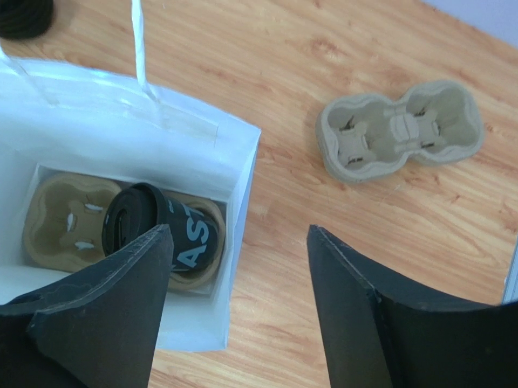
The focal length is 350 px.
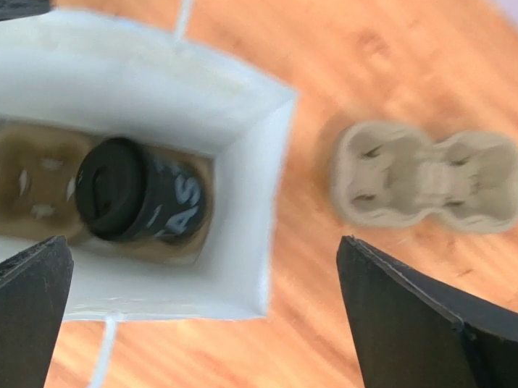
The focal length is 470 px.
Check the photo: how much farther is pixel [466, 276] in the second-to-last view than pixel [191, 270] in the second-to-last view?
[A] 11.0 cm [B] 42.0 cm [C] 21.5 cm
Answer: [A] 11.0 cm
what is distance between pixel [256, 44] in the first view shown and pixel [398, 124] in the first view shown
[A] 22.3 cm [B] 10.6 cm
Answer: [A] 22.3 cm
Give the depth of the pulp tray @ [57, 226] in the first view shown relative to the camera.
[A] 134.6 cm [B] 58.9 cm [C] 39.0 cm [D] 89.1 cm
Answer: [C] 39.0 cm
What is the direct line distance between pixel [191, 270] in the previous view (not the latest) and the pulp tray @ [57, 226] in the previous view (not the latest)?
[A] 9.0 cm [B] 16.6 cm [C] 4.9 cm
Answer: [B] 16.6 cm
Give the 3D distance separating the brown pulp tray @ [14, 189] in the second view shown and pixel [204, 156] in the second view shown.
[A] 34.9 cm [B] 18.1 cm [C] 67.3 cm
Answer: [B] 18.1 cm
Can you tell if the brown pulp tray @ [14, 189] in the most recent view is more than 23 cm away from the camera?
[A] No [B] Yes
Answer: [B] Yes
